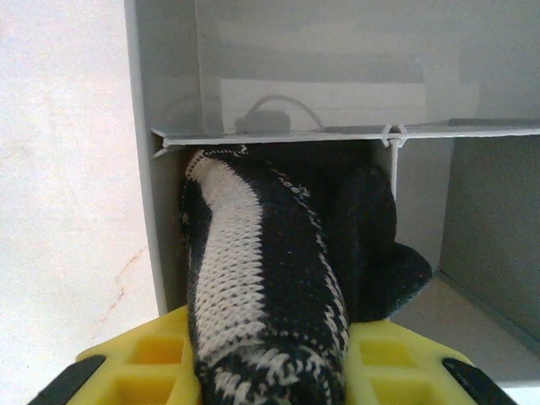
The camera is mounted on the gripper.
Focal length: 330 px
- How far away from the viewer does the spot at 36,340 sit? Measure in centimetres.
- 17.7 cm.
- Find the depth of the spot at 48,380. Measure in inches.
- 7.2 in.
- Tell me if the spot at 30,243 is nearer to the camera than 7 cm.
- No.
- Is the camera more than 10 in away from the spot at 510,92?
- No.
